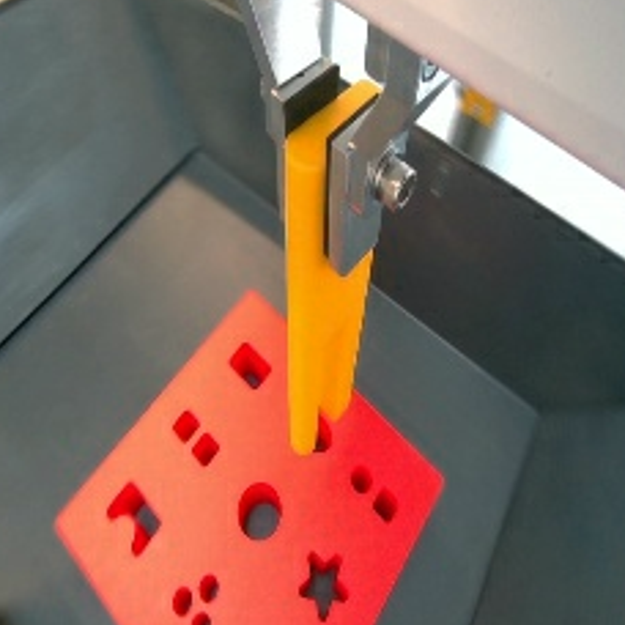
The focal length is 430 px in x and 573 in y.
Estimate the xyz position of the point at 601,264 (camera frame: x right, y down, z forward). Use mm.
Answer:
(244, -30, 361)

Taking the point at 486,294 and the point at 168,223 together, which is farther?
the point at 168,223

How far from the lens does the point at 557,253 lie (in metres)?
0.377

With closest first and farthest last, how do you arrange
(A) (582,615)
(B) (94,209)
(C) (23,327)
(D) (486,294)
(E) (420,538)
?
(A) (582,615) < (E) (420,538) < (D) (486,294) < (C) (23,327) < (B) (94,209)

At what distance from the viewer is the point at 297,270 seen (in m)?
0.150

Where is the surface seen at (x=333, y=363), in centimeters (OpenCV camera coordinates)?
(1.0, 1.8, 20.0)

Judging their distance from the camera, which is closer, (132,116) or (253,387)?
(253,387)

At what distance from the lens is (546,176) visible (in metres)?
0.400

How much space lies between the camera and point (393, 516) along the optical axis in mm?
360

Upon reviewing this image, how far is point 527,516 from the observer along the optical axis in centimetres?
39.1

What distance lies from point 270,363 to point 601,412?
31.5 centimetres

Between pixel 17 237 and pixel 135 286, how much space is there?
5.05 inches

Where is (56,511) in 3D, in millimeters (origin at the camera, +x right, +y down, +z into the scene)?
(-236, 137, 388)

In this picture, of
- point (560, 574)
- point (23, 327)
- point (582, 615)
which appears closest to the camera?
point (582, 615)

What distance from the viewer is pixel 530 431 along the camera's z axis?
44.3 cm

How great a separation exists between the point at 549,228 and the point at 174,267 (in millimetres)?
394

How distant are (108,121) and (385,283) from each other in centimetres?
36.5

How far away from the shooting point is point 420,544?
39.4cm

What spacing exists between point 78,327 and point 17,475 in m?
0.125

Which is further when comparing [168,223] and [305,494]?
[168,223]

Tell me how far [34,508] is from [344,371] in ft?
1.128

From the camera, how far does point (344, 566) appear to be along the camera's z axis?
33.7cm

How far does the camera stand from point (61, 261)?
0.484m
